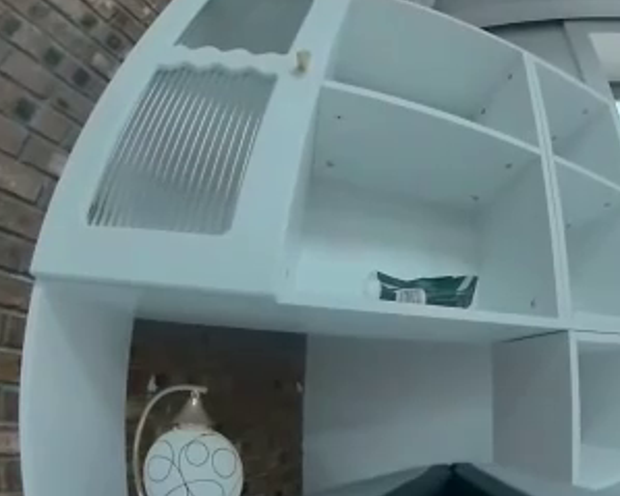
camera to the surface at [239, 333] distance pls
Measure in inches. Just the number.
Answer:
34.2
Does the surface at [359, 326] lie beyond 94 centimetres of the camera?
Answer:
no
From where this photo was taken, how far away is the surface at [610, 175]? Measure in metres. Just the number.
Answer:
0.507
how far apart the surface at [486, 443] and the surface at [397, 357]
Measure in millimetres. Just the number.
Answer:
360
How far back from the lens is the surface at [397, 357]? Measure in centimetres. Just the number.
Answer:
87.3
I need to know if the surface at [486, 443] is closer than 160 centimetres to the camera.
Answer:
yes
